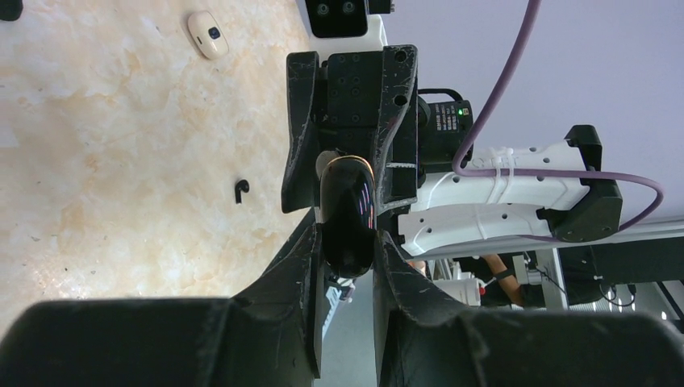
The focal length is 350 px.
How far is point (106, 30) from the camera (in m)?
0.314
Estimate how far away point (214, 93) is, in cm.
42.7
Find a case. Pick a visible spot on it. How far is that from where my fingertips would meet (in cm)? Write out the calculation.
Where the fingertips would meet: at (347, 239), depth: about 14.9 cm
Case: at (346, 218), depth: about 13.2 cm
Ahead = object depth - fingertip depth = 13.2 - 14.9 = -1.7 cm
Right of the fingertips: about 0.0 cm
Down from the fingertips: about -1.0 cm
Total distance = sqrt(ahead^2 + right^2 + down^2) = sqrt((-1.7)^2 + 0.0^2 + (-1.0)^2) = 2.0 cm
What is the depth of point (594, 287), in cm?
94.2
